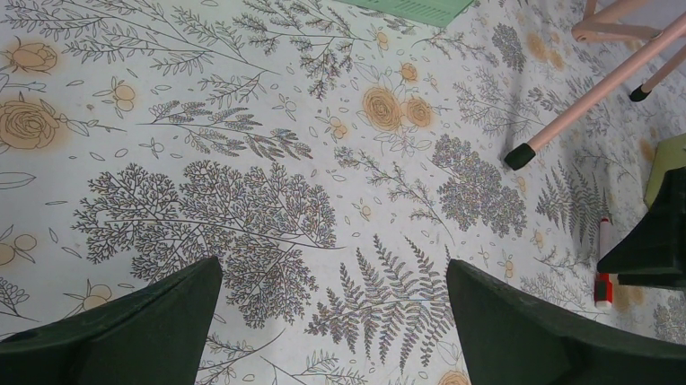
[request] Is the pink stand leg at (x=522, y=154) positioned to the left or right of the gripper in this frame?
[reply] right
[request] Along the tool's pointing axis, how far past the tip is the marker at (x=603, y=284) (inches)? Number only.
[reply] 5
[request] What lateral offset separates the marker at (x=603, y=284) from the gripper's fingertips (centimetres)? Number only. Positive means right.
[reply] +30
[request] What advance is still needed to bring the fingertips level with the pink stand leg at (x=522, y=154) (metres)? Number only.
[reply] 0.21
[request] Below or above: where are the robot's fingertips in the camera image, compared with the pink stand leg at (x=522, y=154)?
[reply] below
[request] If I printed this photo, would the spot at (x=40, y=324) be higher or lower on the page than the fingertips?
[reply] lower
